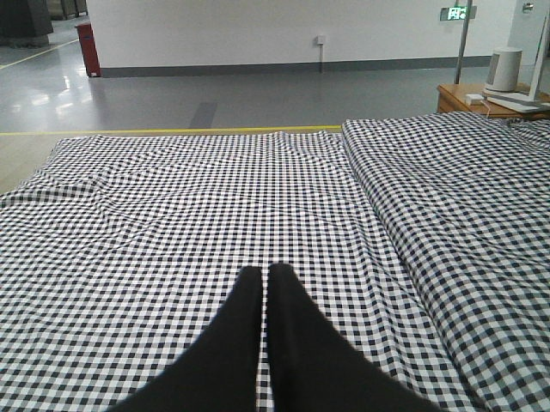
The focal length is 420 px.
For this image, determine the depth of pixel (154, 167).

Approximately 128.4 cm.

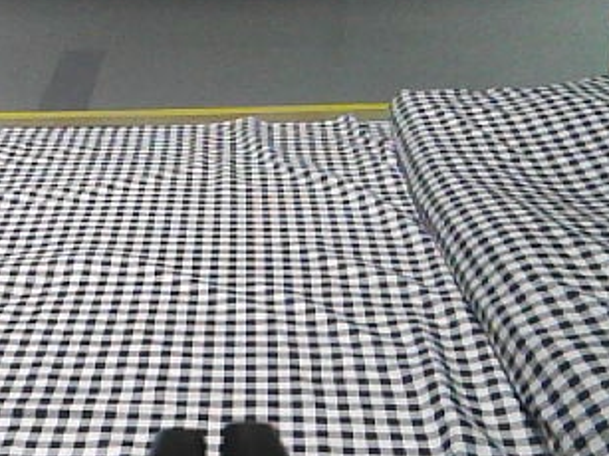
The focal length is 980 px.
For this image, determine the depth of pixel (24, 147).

Approximately 143.4 cm.

